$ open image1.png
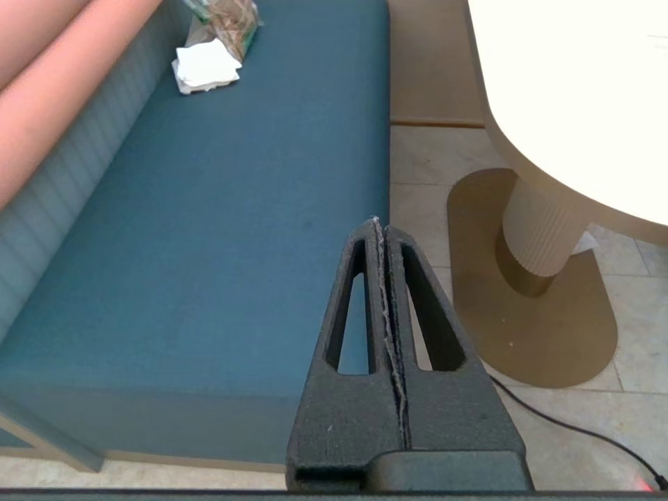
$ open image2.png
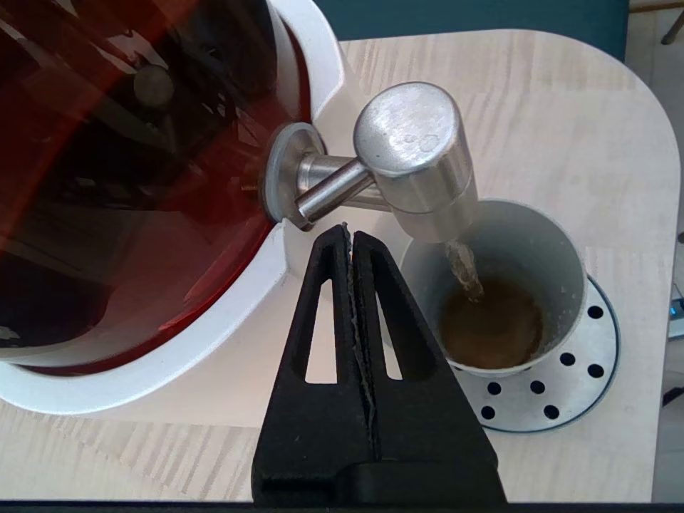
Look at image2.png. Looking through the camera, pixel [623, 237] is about 13.4 inches away.
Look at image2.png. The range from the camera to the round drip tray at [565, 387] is 10.8 inches.
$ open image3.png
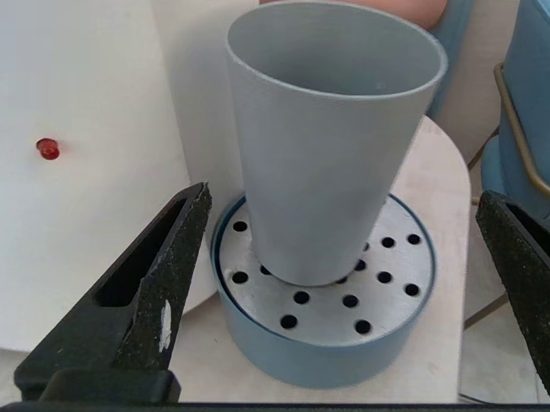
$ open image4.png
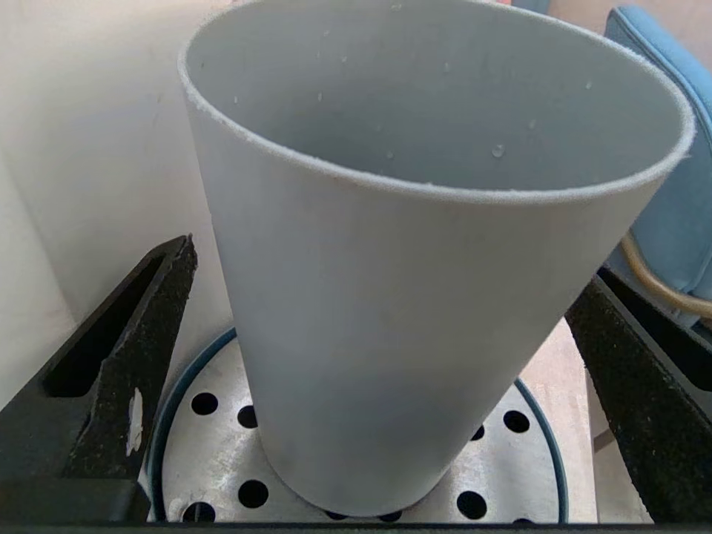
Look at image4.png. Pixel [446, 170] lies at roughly 4.5 inches from the camera.
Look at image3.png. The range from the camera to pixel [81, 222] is 5.6 inches.
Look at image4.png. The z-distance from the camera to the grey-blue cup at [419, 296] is 2.2 inches.
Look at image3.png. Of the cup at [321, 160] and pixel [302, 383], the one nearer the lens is the cup at [321, 160].
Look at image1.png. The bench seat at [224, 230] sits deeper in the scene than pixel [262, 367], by 5.6 inches.
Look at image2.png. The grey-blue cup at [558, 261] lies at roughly 8.5 inches from the camera.
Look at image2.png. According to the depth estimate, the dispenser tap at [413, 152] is 4.0 inches from the camera.
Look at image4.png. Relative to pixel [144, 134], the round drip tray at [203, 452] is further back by 1.5 inches.
